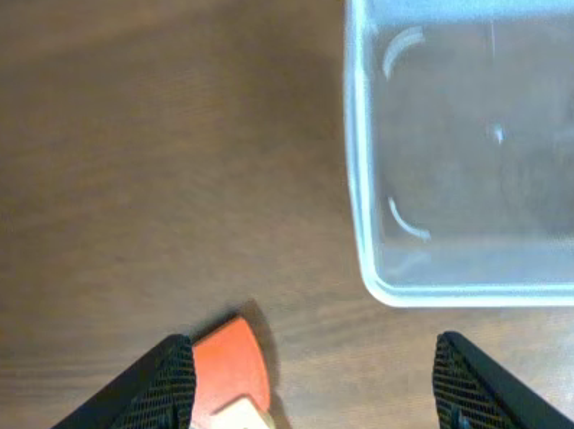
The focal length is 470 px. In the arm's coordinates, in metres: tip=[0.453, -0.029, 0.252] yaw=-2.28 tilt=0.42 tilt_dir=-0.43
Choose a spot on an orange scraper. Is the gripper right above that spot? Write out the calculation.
Orange scraper: pixel (231, 419)
Going straight down, the gripper lands at: (358, 218)
Gap right in the image ≈ -0.095 m
Gap up in the image ≈ -0.158 m
Image right, in the arm's axes = (cos(yaw), sin(yaw)) = (cos(-2.28), sin(-2.28)) = (-0.651, -0.759)
Image up, in the arm's axes = (-sin(yaw), cos(yaw)) = (0.759, -0.651)
Move = gap right × image right + gap up × image up = -0.095 × (-0.651, -0.759) + (-0.158) × (0.759, -0.651) = (-0.058, 0.175) m
New position = tip + move = (0.453, -0.029) + (-0.058, 0.175) = (0.395, 0.146) m
Distance to move = √((-0.058)² + 0.175²) = 0.184 m
Lined up (within 0.02 m)? 0.184 ≥ 0.02, so no
